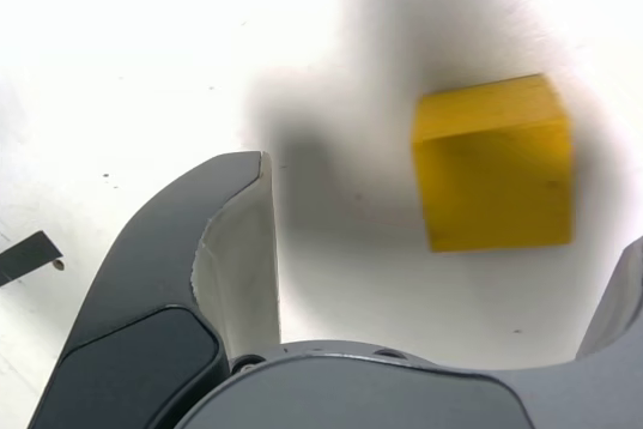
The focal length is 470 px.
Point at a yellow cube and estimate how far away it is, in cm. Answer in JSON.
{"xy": [495, 163], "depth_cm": 13.0}
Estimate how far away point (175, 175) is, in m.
0.221
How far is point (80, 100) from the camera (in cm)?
21.7
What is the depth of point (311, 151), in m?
0.192
